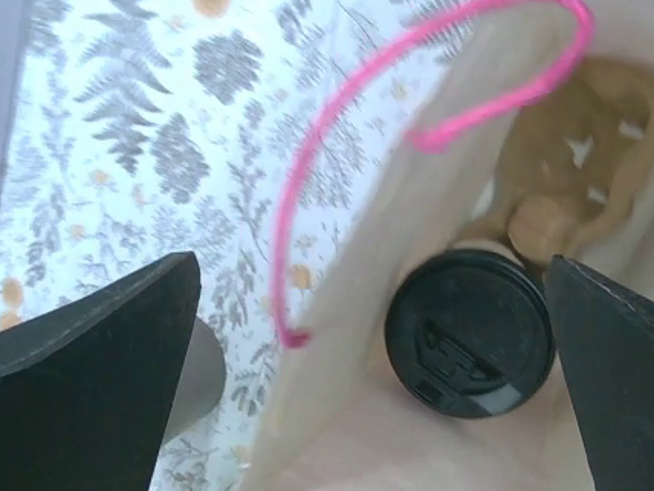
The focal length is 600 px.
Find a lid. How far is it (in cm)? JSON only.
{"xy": [469, 329], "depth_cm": 30.3}
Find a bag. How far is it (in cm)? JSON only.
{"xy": [414, 462], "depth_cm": 26.6}
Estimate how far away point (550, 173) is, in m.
0.393
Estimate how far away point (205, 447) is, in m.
0.527
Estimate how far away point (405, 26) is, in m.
0.437
